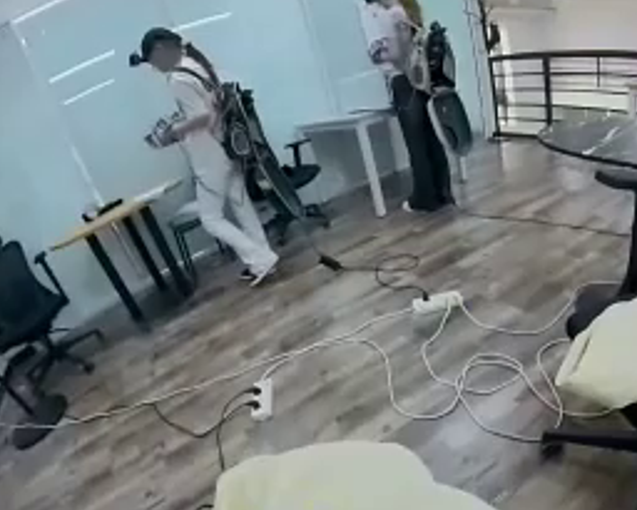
The spot at pixel (21,359) or the spot at pixel (100,177), farther from camera?
Answer: spot at pixel (100,177)
How far away does the spot at pixel (444,309) sit from the point where this was shot? Report lengths in cm. Number only.
Answer: 180
the spot at pixel (110,245) further from lens than the spot at pixel (511,95)
Reply YES or NO.
Answer: NO
I'd like the distance from the camera to the spot at pixel (546,421). Report lengths in cm. Number only.
Answer: 107
From where this photo was taken, how far away is the spot at pixel (446,252)? Report lengths in cm. Number only.
Answer: 240
Measure the straight-line distance from the spot at pixel (100,177) to the spot at pixel (546,421). Report lengths in cm. Number only.
Answer: 363
